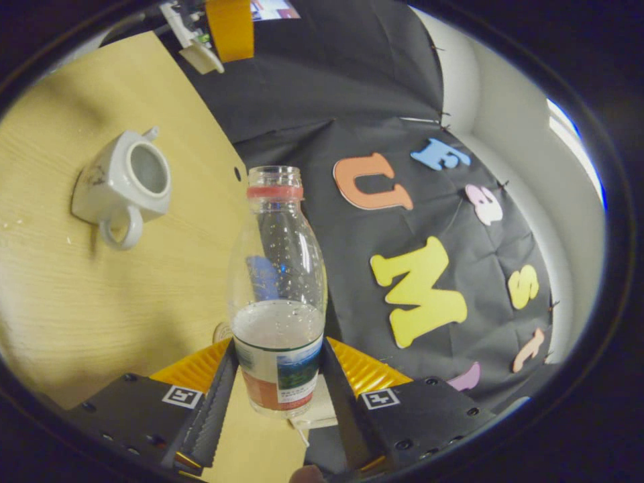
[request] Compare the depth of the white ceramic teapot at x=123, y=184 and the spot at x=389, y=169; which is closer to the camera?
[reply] The white ceramic teapot at x=123, y=184 is closer.
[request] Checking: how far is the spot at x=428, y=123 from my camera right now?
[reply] Looks like 1204 millimetres.
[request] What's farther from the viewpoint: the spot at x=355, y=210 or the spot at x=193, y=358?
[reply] The spot at x=355, y=210 sits farther back.
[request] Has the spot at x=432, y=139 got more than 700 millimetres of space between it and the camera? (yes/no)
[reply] yes
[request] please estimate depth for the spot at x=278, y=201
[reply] 99 millimetres from the camera.
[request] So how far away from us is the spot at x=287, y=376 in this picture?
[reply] Roughly 97 millimetres.
